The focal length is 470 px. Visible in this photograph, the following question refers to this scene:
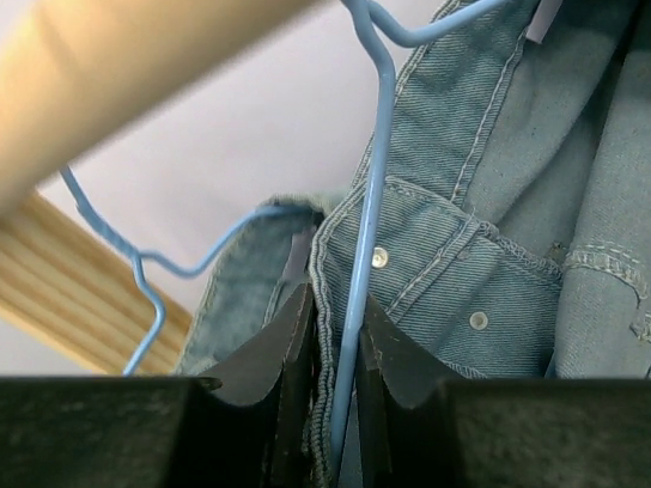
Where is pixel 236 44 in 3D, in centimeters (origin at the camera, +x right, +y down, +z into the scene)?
(-1.5, -3.4, 7.9)

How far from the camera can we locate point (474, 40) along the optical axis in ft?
0.525

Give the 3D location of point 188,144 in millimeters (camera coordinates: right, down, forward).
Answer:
(-92, -67, 315)

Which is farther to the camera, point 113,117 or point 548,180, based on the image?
point 548,180

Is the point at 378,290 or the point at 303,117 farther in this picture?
the point at 303,117

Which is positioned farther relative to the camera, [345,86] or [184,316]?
[345,86]

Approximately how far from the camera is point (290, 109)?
12.70 inches

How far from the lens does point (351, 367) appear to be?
115mm

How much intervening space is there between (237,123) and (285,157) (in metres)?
0.040

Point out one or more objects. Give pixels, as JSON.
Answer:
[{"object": "thin light-blue wire hanger", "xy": [373, 152]}]

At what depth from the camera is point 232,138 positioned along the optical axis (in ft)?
1.052

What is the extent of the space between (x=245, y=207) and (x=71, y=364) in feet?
0.563

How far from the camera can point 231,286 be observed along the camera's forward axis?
0.262 m

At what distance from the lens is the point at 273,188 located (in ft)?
1.122

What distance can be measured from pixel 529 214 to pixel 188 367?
0.577ft

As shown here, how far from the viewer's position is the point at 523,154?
6.65 inches

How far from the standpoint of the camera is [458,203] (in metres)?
0.171

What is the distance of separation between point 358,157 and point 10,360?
0.288 metres
